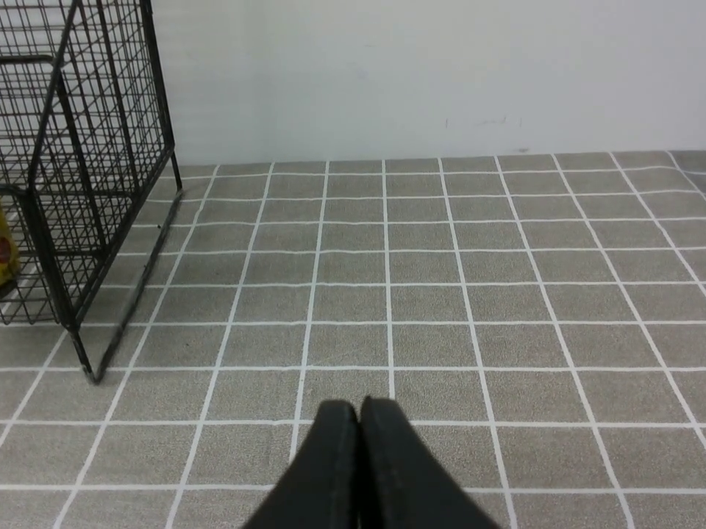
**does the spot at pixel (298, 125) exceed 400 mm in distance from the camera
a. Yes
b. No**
a. Yes

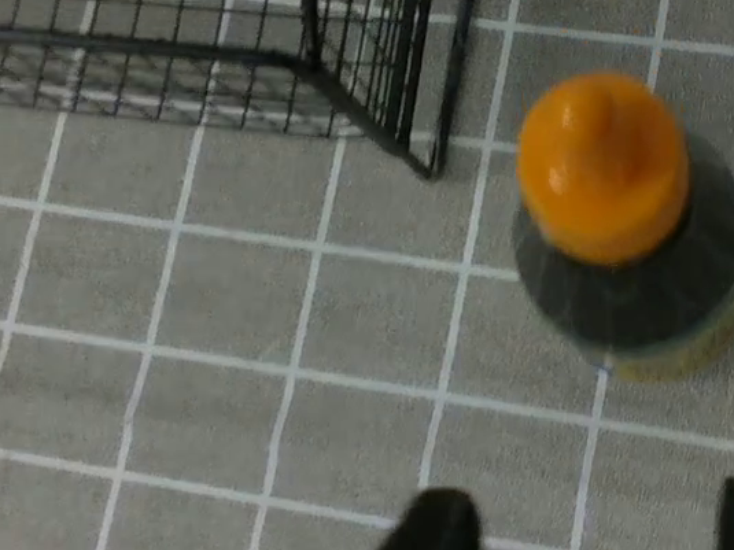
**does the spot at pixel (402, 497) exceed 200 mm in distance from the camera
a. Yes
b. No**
a. Yes

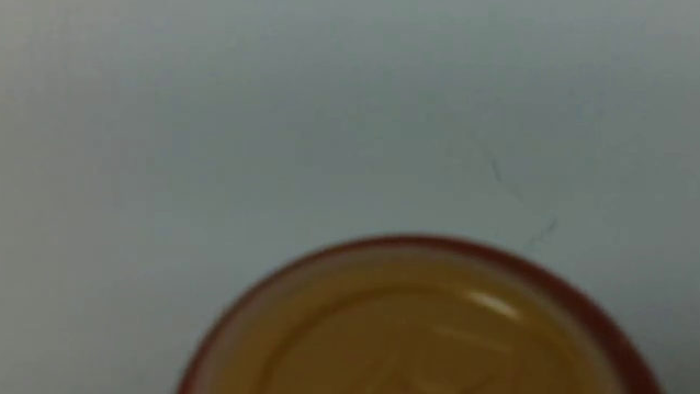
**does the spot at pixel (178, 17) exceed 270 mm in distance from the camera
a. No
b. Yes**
a. No

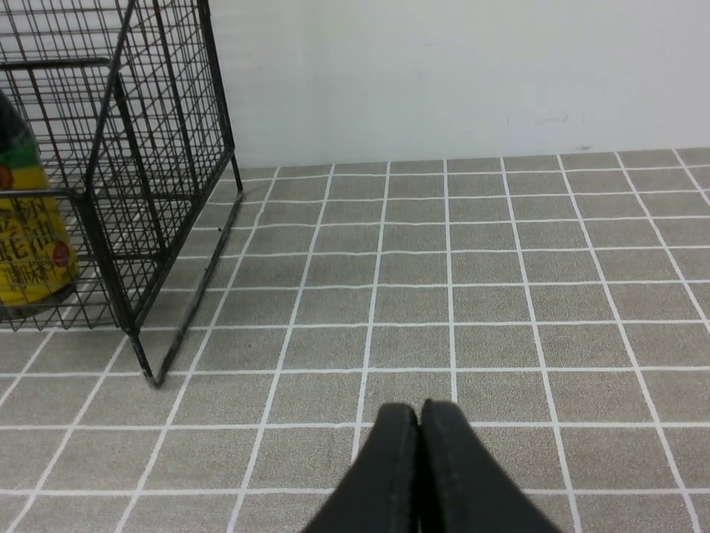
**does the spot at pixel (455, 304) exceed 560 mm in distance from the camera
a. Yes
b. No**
b. No

